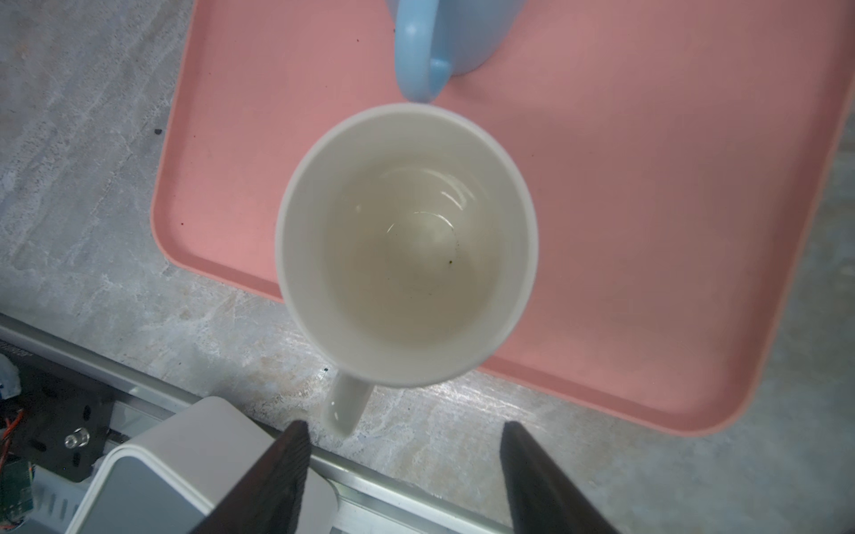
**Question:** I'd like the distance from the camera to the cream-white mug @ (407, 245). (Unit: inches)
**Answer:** about 7.6 in

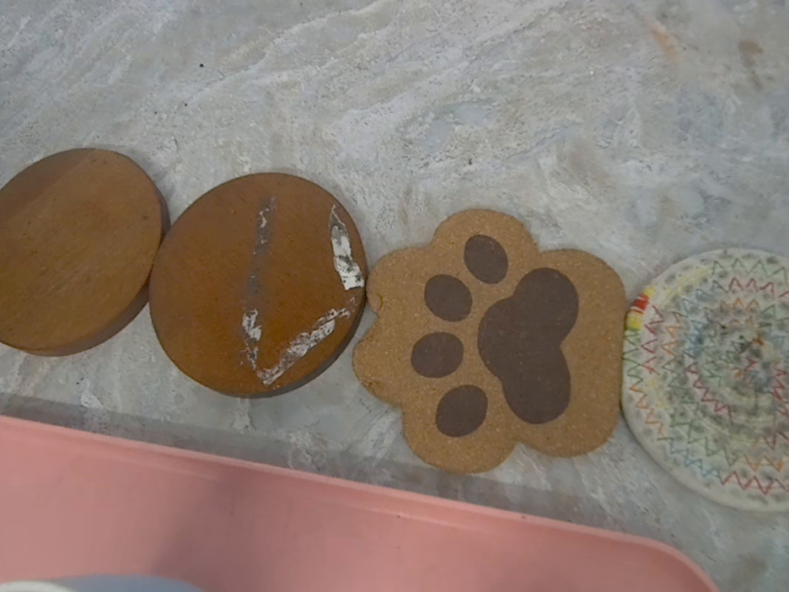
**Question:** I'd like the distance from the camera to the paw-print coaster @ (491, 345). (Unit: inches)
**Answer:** about 10.6 in

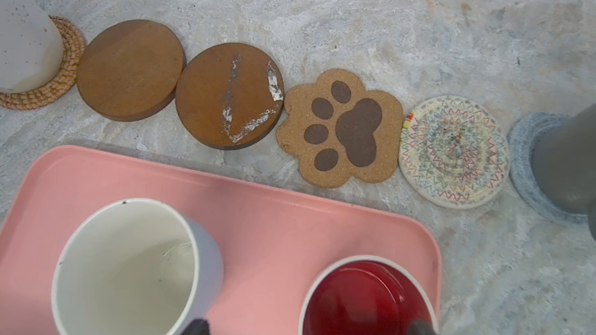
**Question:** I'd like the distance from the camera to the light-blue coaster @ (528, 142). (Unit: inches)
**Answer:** about 12.8 in

